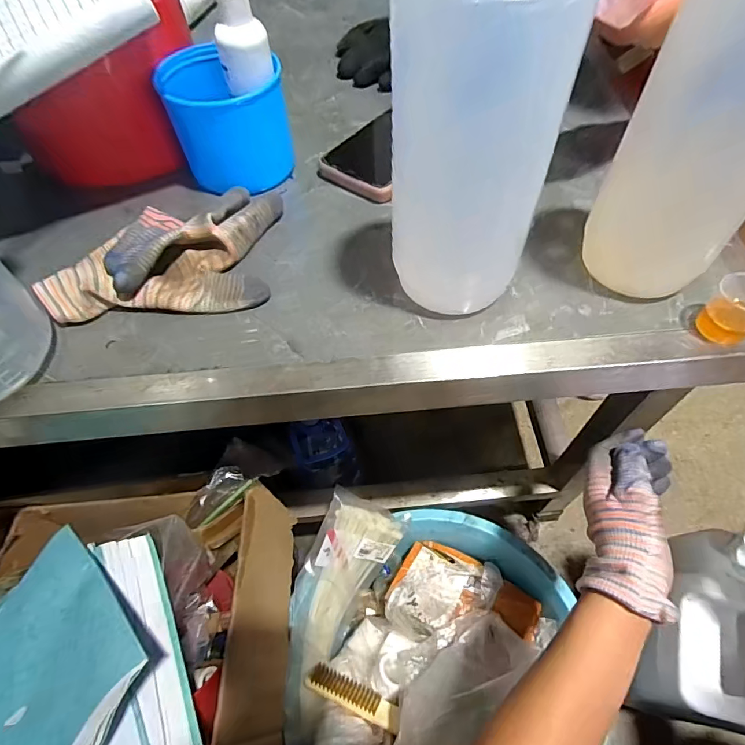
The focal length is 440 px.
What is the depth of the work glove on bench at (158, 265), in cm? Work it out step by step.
Edges: (34, 294), (259, 278)
Physical size ≈ 16.8 cm
Size in pixels = √((259 - 34)² + (294 - 278)²) = 226 px
Distance from the camera = focal length × physical size / size in pixels = 440 × 16.8 / 226 = 32.7 cm
